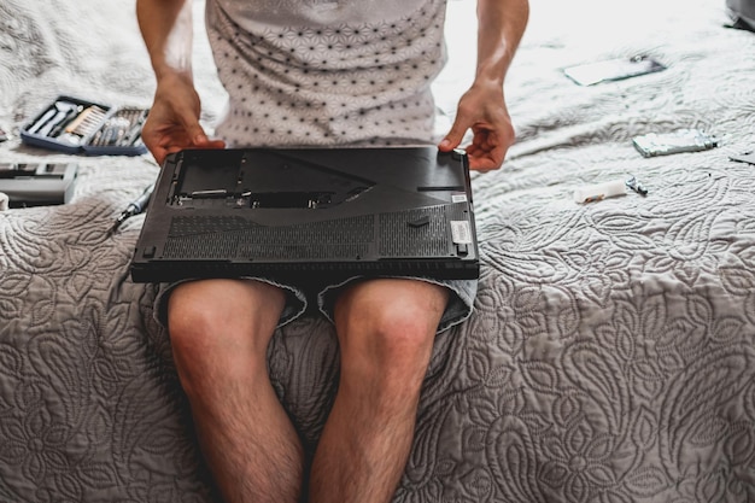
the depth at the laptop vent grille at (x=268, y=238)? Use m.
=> 1.33
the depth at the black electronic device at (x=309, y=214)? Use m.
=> 1.35
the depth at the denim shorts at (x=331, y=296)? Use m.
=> 1.38
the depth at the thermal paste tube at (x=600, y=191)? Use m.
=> 1.51
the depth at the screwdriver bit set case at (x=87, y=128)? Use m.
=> 1.71
